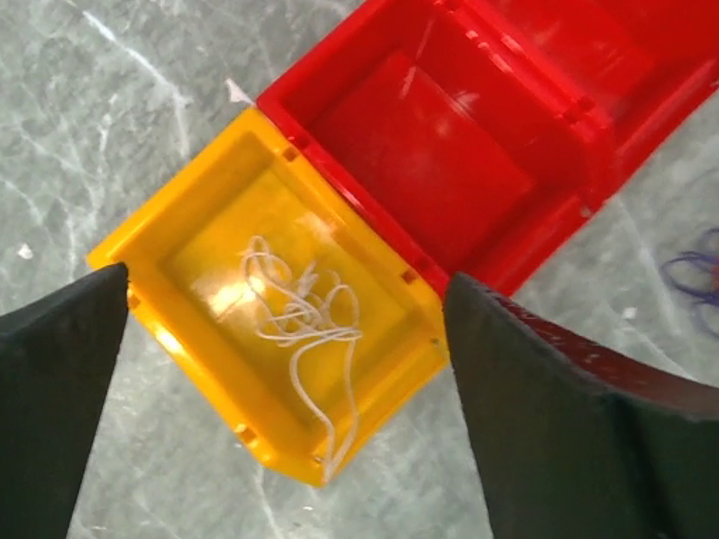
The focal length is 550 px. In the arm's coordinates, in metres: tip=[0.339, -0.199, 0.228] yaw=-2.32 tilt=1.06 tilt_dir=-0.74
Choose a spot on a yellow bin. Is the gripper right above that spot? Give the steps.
Yellow bin: pixel (247, 189)
Going straight down, the gripper lands at: (304, 300)
Gap right in the image ~ -0.039 m
Gap up in the image ~ 0.071 m
Image right, in the arm's axes = (cos(yaw), sin(yaw)) = (cos(-2.32), sin(-2.32)) = (-0.681, -0.732)
Image up, in the arm's axes = (-sin(yaw), cos(yaw)) = (0.732, -0.681)
Move = gap right * image right + gap up * image up = -0.039 * (-0.681, -0.732) + 0.071 * (0.732, -0.681) = (0.079, -0.020) m
New position = tip + move = (0.339, -0.199) + (0.079, -0.020) = (0.418, -0.219) m
Length of the move = sqrt(0.079**2 + (-0.020)**2) = 0.081 m
Lined up (within 0.02 m)? 0.081 >= 0.02, so no
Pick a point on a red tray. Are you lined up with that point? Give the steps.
Red tray: pixel (513, 74)
Going straight down, the gripper lands at: (304, 300)
Gap right in the image ~ 0.111 m
Gap up in the image ~ 0.118 m
Image right, in the arm's axes = (cos(yaw), sin(yaw)) = (cos(-2.32), sin(-2.32)) = (-0.681, -0.732)
Image up, in the arm's axes = (-sin(yaw), cos(yaw)) = (0.732, -0.681)
Move = gap right * image right + gap up * image up = 0.111 * (-0.681, -0.732) + 0.118 * (0.732, -0.681) = (0.011, -0.162) m
New position = tip + move = (0.339, -0.199) + (0.011, -0.162) = (0.350, -0.361) m
Length of the move = sqrt(0.011**2 + (-0.162)**2) = 0.162 m
Lined up (within 0.02 m)? 0.162 >= 0.02, so no
